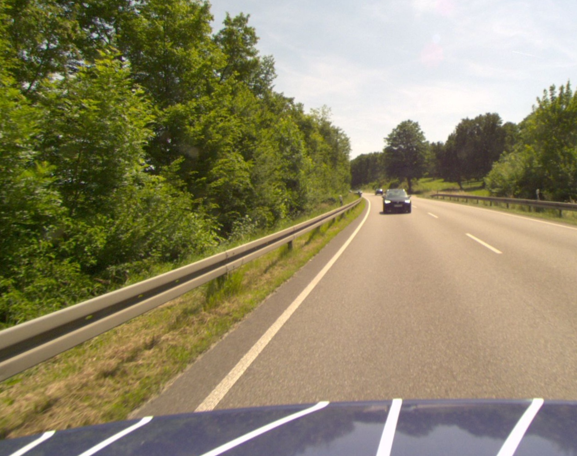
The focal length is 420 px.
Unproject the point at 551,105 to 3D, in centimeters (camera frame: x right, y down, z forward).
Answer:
(1737, -800, 2373)

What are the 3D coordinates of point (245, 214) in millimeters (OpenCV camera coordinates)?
(-1411, -555, 17449)

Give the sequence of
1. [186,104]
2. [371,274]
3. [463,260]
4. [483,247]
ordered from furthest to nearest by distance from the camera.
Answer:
1. [186,104]
2. [483,247]
3. [463,260]
4. [371,274]

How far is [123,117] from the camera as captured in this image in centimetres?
919

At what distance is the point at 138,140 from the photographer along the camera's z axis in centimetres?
934

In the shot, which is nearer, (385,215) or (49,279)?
(49,279)

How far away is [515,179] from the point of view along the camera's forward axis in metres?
30.2

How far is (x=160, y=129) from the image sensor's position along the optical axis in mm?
13406

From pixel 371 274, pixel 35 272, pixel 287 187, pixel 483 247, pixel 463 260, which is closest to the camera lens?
pixel 35 272

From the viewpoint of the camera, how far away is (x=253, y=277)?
9443 mm

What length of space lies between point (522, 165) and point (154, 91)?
2883cm

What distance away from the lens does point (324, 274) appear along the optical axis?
28.1 feet

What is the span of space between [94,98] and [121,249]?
2.91 m

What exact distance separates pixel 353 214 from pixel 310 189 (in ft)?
10.4

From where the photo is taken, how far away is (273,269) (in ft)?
29.6

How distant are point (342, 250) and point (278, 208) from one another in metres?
7.38

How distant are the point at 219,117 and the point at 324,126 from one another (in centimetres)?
3257

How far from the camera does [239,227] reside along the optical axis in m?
16.5

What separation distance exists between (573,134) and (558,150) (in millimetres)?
4612

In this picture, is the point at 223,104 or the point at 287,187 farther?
the point at 287,187

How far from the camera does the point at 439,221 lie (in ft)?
62.5

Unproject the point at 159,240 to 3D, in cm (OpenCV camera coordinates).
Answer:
(-224, 20, 884)

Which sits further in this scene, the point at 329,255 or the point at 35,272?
the point at 329,255
